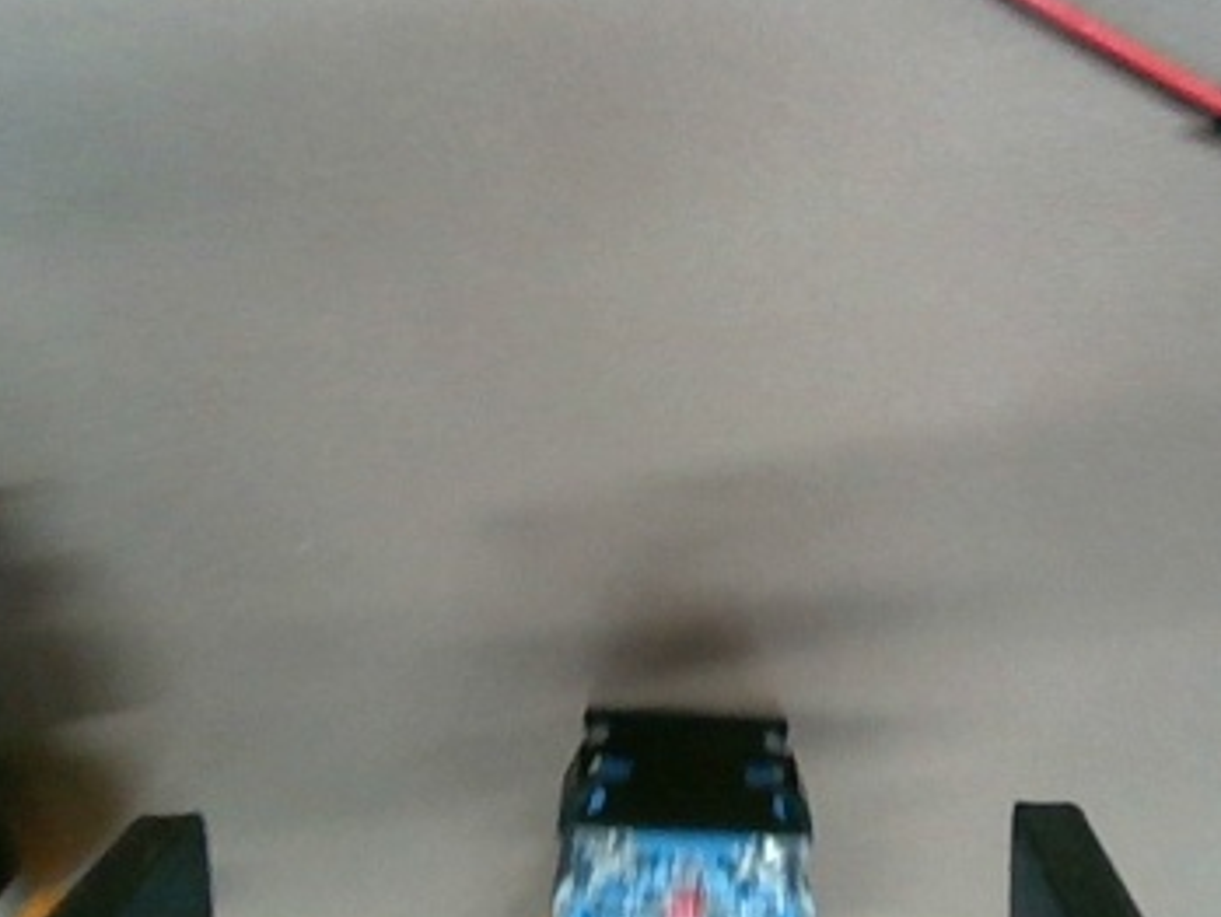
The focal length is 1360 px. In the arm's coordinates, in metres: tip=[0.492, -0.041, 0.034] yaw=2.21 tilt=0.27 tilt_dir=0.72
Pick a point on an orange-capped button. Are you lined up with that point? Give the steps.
Orange-capped button: at (673, 890)
Where the gripper would land: (627, 629)
Gap right in the image ≈ 0.007 m
Gap up in the image ≈ -0.025 m
Image right, in the arm's axes = (cos(yaw), sin(yaw)) = (cos(2.21), sin(2.21)) = (-0.597, 0.803)
Image up, in the arm's axes = (-sin(yaw), cos(yaw)) = (-0.803, -0.597)
Move = gap right × image right + gap up × image up = 0.007 × (-0.597, 0.803) + (-0.025) × (-0.803, -0.597) = (0.016, 0.021) m
New position = tip + move = (0.492, -0.041) + (0.016, 0.021) = (0.508, -0.020) m
Length of the move = √(0.016² + 0.021²) = 0.026 m
Lined up (within 0.02 m)? 0.026 ≥ 0.02, so no
